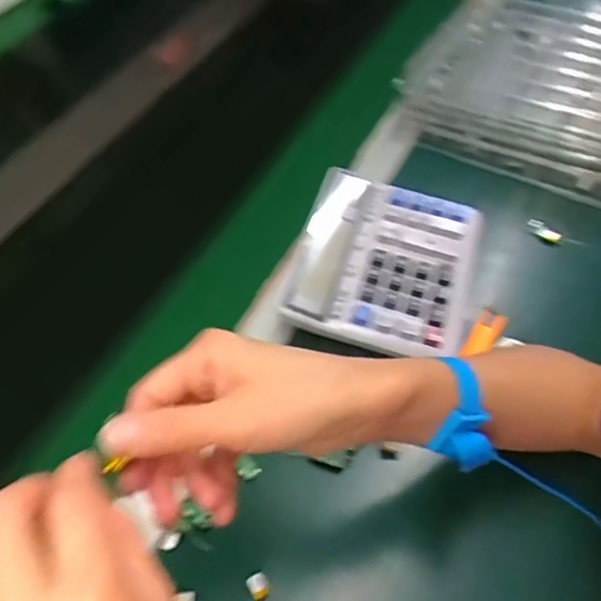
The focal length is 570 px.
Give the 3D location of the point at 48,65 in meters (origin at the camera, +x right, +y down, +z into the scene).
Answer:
(-0.695, -0.650, 1.567)

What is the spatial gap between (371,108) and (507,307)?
29.7 centimetres

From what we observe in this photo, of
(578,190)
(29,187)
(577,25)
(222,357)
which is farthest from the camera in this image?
(29,187)

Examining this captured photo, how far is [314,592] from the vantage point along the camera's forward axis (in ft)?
1.43

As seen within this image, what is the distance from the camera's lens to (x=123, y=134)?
0.85 metres

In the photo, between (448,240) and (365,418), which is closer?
(365,418)

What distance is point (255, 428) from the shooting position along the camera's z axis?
0.823 feet

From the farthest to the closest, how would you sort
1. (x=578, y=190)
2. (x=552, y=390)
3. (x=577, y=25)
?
1. (x=577, y=25)
2. (x=578, y=190)
3. (x=552, y=390)

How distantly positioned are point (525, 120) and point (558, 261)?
0.15m

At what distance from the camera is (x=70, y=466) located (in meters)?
0.23

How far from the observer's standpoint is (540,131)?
0.57 m

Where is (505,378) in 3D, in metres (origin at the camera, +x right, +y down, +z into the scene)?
(0.137, 0.052, 0.378)

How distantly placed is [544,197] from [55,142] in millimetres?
656

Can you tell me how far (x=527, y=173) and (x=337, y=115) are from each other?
0.26 m

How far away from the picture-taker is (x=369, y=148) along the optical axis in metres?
0.71

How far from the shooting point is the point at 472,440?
1.041 feet

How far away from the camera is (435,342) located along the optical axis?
1.549 ft

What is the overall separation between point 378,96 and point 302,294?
297 mm

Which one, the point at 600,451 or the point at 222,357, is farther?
the point at 600,451

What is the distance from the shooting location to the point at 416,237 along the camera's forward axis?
0.53 m

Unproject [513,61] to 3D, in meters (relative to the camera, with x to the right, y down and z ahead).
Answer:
(0.225, -0.252, 0.598)

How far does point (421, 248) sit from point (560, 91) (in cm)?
22.9

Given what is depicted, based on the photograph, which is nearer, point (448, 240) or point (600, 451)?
point (600, 451)
